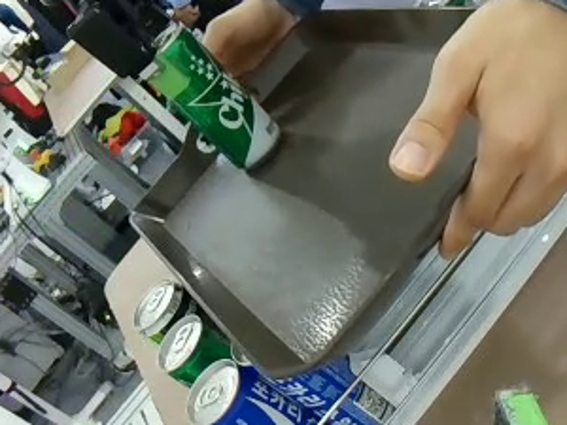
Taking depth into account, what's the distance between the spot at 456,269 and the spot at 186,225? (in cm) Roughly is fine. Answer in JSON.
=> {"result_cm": 25}
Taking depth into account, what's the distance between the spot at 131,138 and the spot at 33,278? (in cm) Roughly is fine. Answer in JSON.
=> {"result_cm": 101}
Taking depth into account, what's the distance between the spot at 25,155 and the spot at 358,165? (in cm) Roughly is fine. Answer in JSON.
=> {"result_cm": 242}
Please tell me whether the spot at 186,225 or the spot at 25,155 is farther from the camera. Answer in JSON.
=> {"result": "spot at 25,155"}
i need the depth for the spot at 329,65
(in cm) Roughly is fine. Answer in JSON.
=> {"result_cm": 66}
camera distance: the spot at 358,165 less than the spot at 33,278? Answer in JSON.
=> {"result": true}
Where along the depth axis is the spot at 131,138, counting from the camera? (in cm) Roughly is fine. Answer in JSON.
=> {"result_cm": 360}
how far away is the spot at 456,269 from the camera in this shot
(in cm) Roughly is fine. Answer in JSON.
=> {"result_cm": 57}
